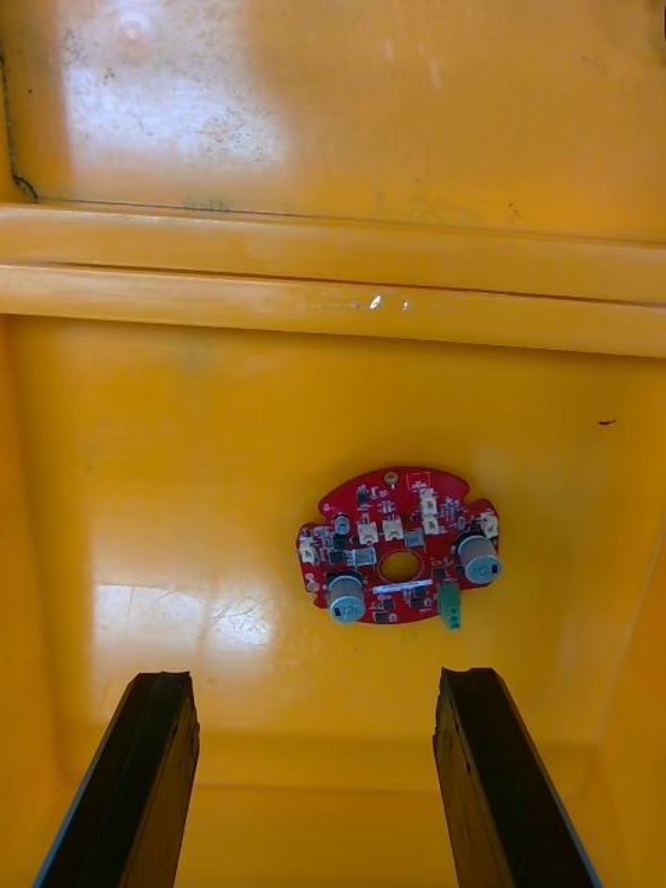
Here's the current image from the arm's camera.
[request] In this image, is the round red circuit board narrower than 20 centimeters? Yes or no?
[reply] yes
